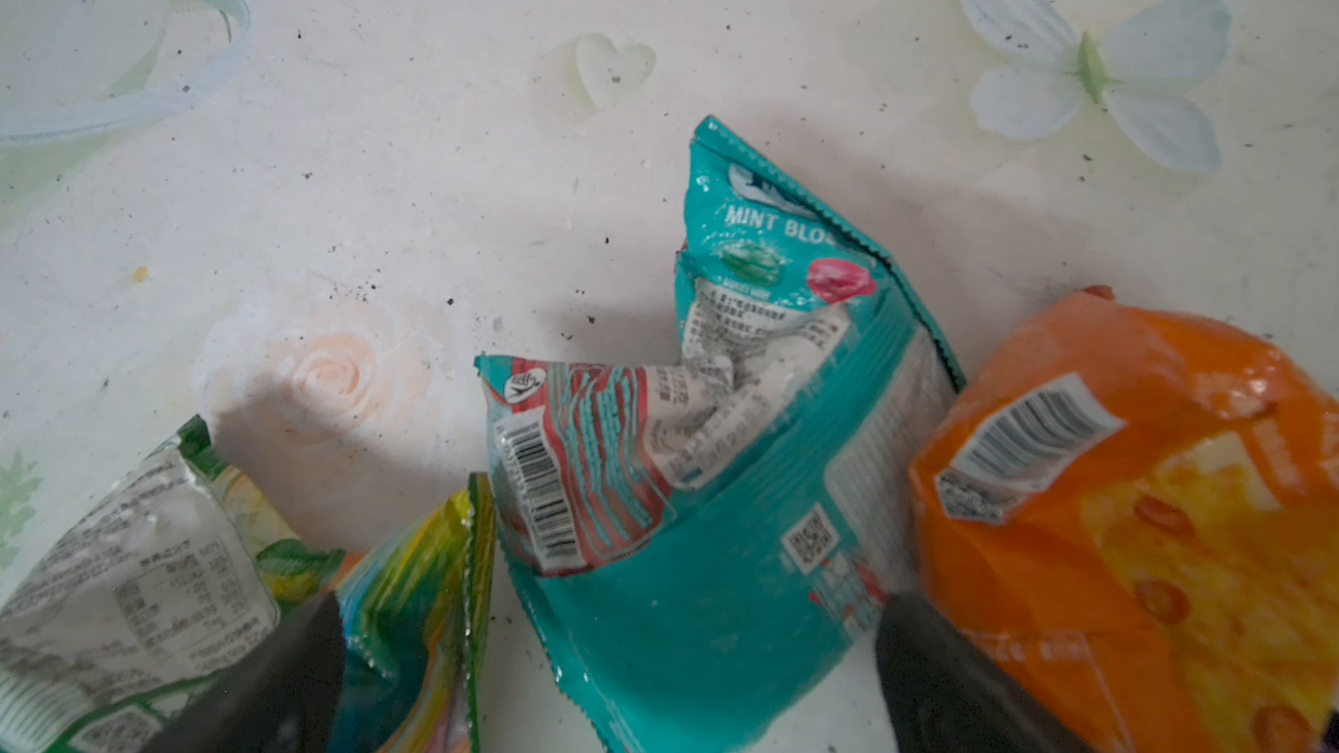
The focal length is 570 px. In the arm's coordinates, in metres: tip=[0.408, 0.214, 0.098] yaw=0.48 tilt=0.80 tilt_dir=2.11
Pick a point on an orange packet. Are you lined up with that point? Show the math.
Orange packet: pixel (1152, 537)
Where the gripper would land if lowered vertically: (615, 600)
Error right in the picture ≈ 0.115 m
Error up in the picture ≈ 0.011 m
Picture right, in the arm's axes = (cos(yaw), sin(yaw)) = (cos(0.48), sin(0.48)) = (0.887, 0.462)
Picture up, in the arm's axes = (-sin(yaw), cos(yaw)) = (-0.462, 0.887)
Move = error right × picture right + error up × picture up = 0.115 × (0.887, 0.462) + 0.011 × (-0.462, 0.887) = (0.097, 0.063) m
Goal = tip + move = (0.408, 0.214) + (0.097, 0.063) = (0.505, 0.277) m
Length of the move = √(0.097² + 0.063²) = 0.116 m
Lined up (within 0.02 m)? 0.116 ≥ 0.02, so no
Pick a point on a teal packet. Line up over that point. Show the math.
Teal packet: pixel (701, 558)
Where the gripper would land if lowered vertically: (615, 600)
Error right in the picture ≈ 0.019 m
Error up in the picture ≈ 0.008 m
Picture right, in the arm's axes = (cos(yaw), sin(yaw)) = (cos(0.48), sin(0.48)) = (0.887, 0.462)
Picture up, in the arm's axes = (-sin(yaw), cos(yaw)) = (-0.462, 0.887)
Move = error right × picture right + error up × picture up = 0.019 × (0.887, 0.462) + 0.008 × (-0.462, 0.887) = (0.013, 0.016) m
Goal = tip + move = (0.408, 0.214) + (0.013, 0.016) = (0.421, 0.230) m
Length of the move = √(0.013² + 0.016²) = 0.021 m
Lined up to begin with (within 0.02 m)? 0.021 ≥ 0.02, so no
